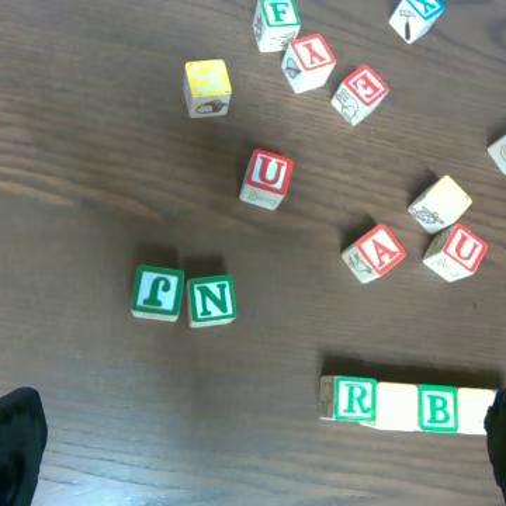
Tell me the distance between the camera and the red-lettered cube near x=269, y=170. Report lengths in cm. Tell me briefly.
Somewhere near 33.0 cm.

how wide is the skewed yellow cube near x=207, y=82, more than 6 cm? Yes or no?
no

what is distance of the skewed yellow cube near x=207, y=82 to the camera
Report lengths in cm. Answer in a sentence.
I'd say 33.9 cm.

